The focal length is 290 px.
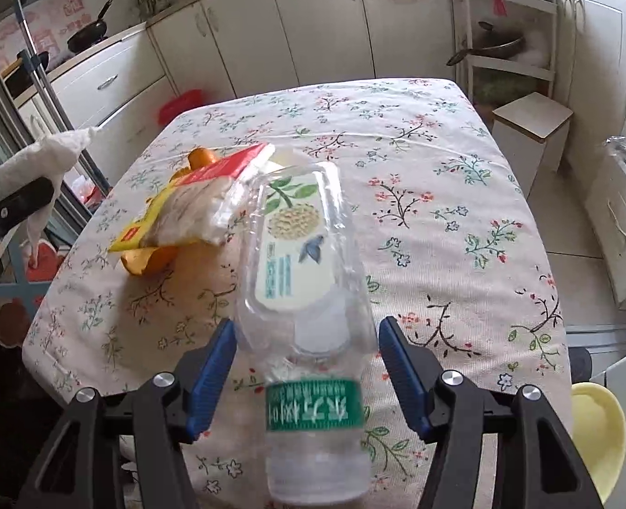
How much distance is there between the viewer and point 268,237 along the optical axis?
12.5cm

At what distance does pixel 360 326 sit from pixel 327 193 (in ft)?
0.217

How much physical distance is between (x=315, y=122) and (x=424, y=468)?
339mm

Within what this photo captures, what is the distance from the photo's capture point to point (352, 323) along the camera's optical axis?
100mm

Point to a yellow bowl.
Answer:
[594, 425]

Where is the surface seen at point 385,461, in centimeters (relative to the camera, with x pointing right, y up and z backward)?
(3.4, -9.5, -10.2)

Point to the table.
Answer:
[446,202]

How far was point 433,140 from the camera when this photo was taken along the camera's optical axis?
247 mm

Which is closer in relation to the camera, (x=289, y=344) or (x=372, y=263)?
(x=289, y=344)

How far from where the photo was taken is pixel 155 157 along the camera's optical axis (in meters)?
0.367

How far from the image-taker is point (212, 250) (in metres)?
0.217

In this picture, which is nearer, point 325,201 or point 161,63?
point 325,201

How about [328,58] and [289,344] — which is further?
[328,58]

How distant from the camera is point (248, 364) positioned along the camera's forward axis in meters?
0.151

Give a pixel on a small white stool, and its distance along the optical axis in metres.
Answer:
(534, 128), 0.505 metres

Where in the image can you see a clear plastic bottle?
(308, 294)

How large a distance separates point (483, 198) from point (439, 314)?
0.107 metres

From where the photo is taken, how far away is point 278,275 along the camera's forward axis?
0.365 ft

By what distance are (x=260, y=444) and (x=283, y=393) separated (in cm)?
5.7

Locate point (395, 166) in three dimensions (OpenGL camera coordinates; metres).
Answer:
(0.072, 0.076, -0.233)

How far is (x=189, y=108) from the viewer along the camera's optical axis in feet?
3.966
